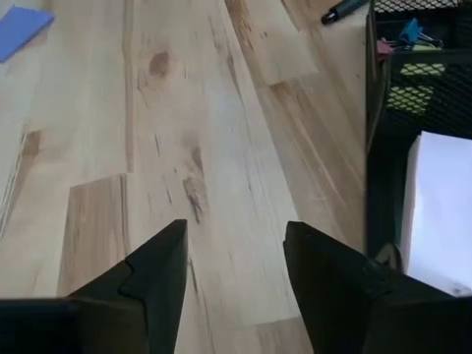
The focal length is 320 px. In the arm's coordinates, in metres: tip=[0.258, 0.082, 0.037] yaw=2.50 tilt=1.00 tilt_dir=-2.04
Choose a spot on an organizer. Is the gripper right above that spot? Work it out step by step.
Organizer: at (442, 91)
Where the gripper would land: (259, 279)
Offset right in the picture: about 0.088 m
Offset up in the picture: about 0.061 m
Picture right, in the arm's axes = (cos(yaw), sin(yaw)) = (cos(2.50), sin(2.50)) = (-0.801, 0.598)
Picture up, in the arm's axes = (-sin(yaw), cos(yaw)) = (-0.598, -0.801)
Move = offset right * picture right + offset up * picture up = 0.088 * (-0.801, 0.598) + 0.061 * (-0.598, -0.801) = (-0.107, 0.004) m
New position = tip + move = (0.258, 0.082) + (-0.107, 0.004) = (0.151, 0.086) m
Length of the move = sqrt((-0.107)^2 + 0.004^2) = 0.107 m
Lined up (within 0.02 m)? 0.107 >= 0.02, so no
